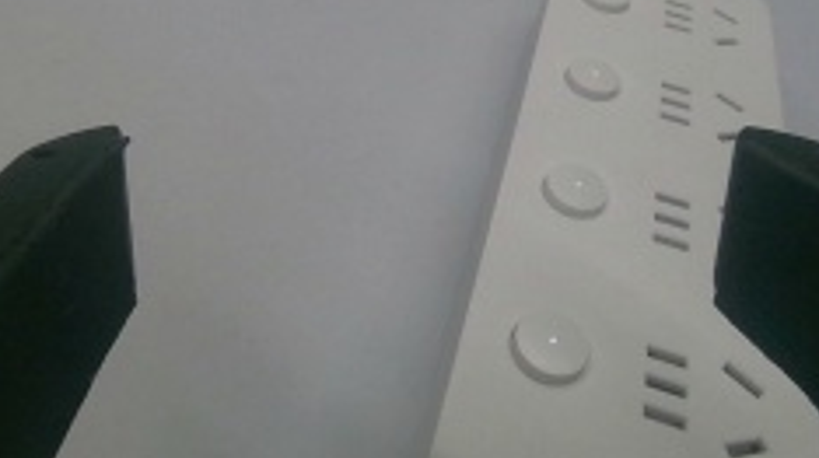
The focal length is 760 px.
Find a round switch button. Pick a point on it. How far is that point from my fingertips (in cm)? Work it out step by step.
Where the fingertips would meet: pixel (397, 176), depth ≈ 11.2 cm
Round switch button: pixel (547, 340), depth ≈ 13.6 cm
Forward = object depth − fingertip depth = 13.6 − 11.2 = 2.4 cm
Right of the fingertips ≈ 2.9 cm
Down from the fingertips ≈ 3.1 cm
Distance = √(forward² + right² + down²) = √(2.4² + 2.9² + 3.1²) = 4.9 cm
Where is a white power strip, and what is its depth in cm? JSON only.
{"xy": [631, 431], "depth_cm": 12.6}
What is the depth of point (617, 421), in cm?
12.7
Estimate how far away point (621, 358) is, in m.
0.136
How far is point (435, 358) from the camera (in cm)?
17.0
